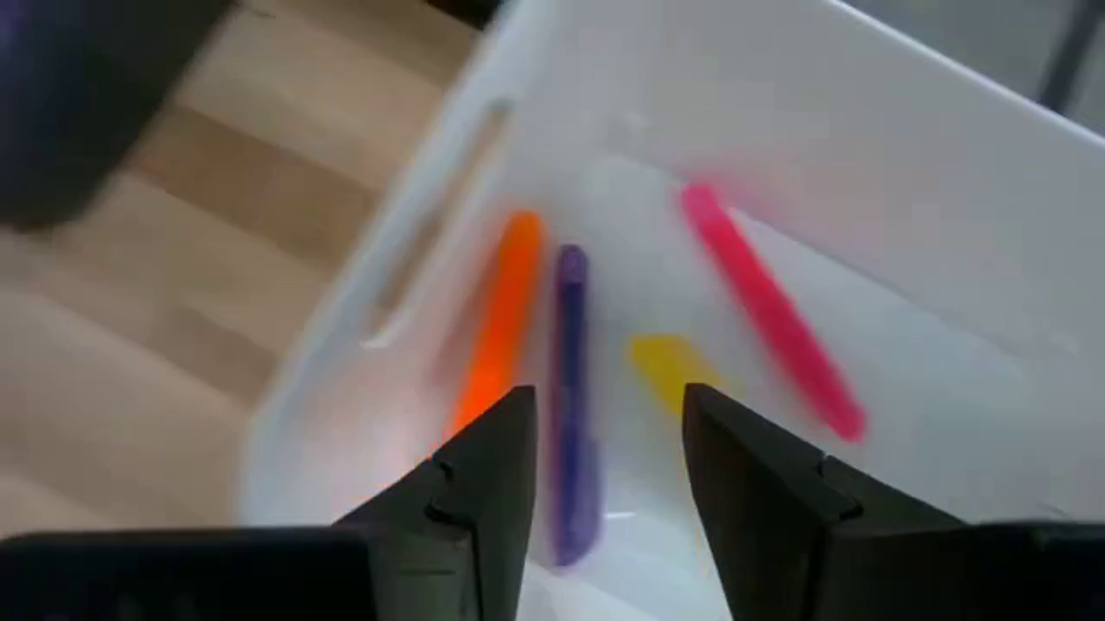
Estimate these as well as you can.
Width-wise, the pink marker at (772,314) comes in at 0.6 in.
At its longest, the pink marker at (772,314) measures roughly 3.7 in.
The orange marker at (498,328) and the purple marker at (574,397) sit about 1.2 in from each other.
